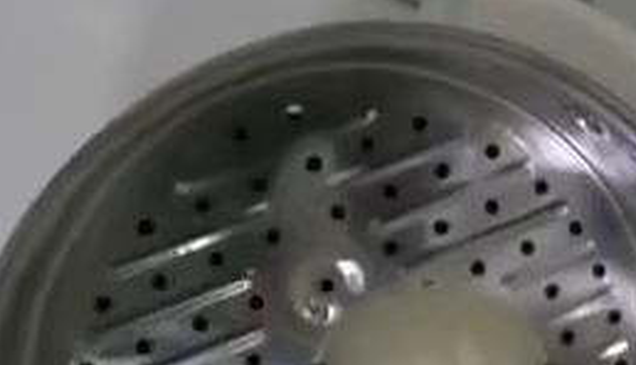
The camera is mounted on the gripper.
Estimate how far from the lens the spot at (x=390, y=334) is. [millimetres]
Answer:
About 231 millimetres from the camera.
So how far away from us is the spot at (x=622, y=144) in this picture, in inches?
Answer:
11.7 inches.
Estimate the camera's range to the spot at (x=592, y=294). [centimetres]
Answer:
It's about 36.0 centimetres away.
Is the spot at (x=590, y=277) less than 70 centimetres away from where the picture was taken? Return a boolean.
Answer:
true
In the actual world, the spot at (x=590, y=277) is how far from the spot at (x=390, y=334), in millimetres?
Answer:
166 millimetres or so.
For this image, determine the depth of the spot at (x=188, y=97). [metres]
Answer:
Looks like 0.277 metres.
